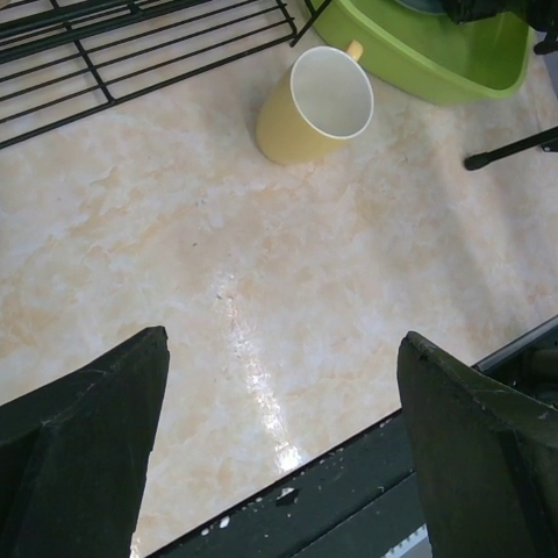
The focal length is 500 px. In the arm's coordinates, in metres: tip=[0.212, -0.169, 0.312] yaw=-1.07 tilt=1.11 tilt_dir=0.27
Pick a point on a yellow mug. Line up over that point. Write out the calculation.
Yellow mug: at (301, 121)
Spot straight below the gripper: (125, 363)
Error right in the picture ≈ 0.111 m
Error up in the picture ≈ 0.192 m
Picture right, in the arm's axes = (cos(yaw), sin(yaw)) = (cos(-1.07), sin(-1.07)) = (0.480, -0.877)
Picture up, in the arm's axes = (-sin(yaw), cos(yaw)) = (0.877, 0.480)
Move = error right × picture right + error up × picture up = 0.111 × (0.480, -0.877) + 0.192 × (0.877, 0.480) = (0.222, -0.005) m
Goal = tip + move = (0.212, -0.169) + (0.222, -0.005) = (0.434, -0.174) m
Distance to move = √(0.222² + (-0.005)²) = 0.222 m
Lined up already (within 0.02 m)? 0.222 ≥ 0.02, so no
